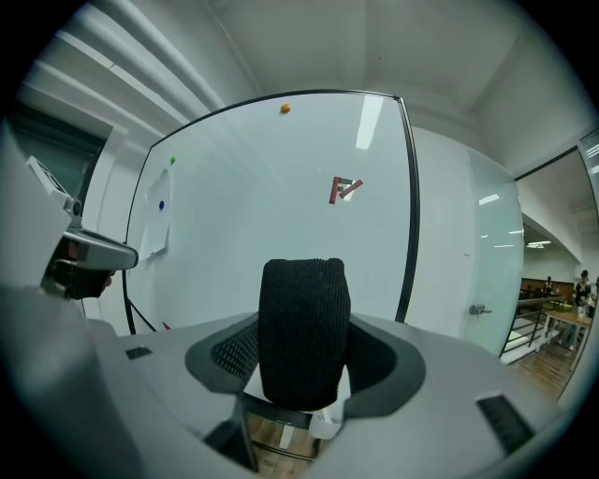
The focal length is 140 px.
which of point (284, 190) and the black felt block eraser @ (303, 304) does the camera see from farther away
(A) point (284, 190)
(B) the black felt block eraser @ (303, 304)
(A)
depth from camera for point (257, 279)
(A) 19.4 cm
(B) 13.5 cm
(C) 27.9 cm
(C)
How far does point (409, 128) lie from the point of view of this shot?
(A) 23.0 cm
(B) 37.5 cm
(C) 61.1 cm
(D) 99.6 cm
(A)
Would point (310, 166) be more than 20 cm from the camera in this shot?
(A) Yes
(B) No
(A)
